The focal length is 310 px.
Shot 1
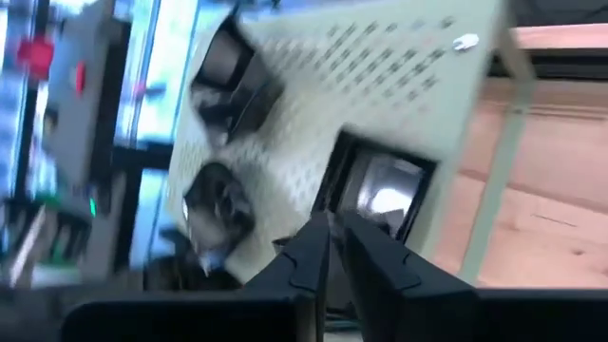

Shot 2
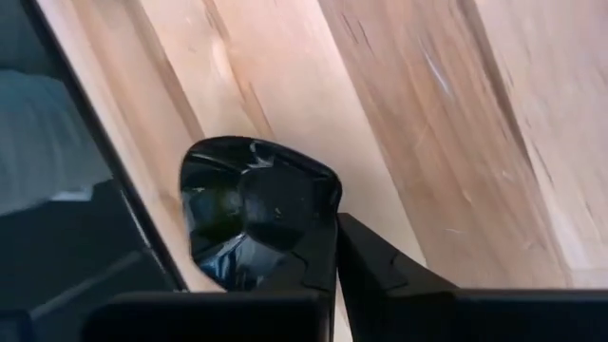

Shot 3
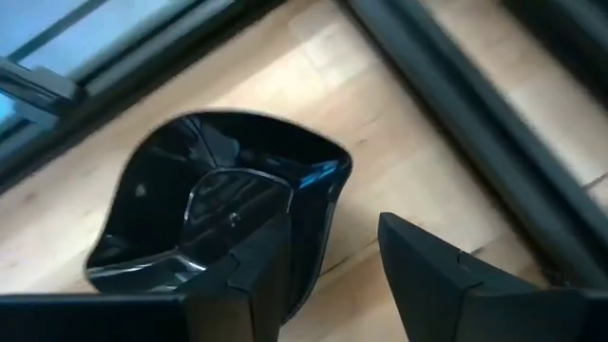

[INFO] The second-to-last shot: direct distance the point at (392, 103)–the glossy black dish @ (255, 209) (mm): 68
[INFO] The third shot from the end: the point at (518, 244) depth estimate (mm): 258
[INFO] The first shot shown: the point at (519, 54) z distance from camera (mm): 214
